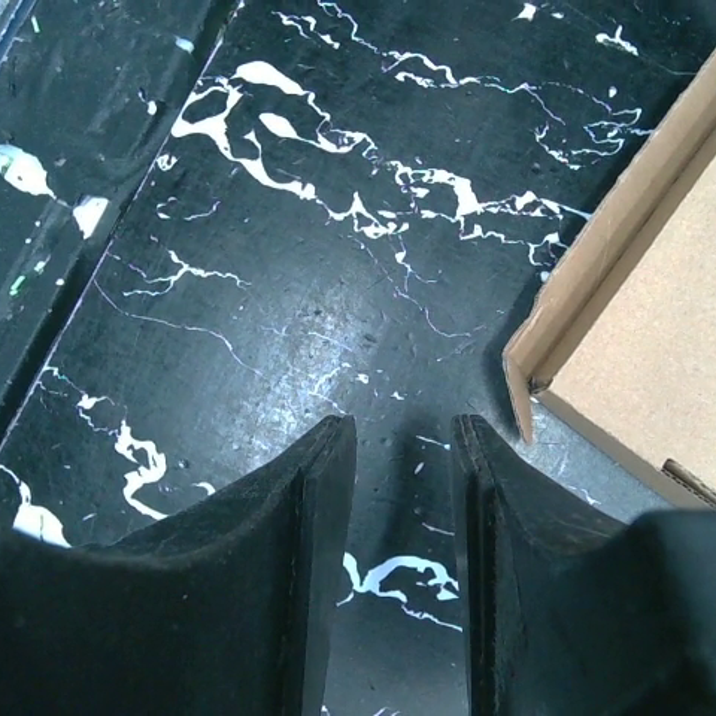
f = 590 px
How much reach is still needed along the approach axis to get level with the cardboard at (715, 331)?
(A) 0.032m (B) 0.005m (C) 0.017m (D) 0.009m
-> (A)
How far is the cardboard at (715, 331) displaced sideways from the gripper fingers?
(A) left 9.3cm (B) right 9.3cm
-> (B)
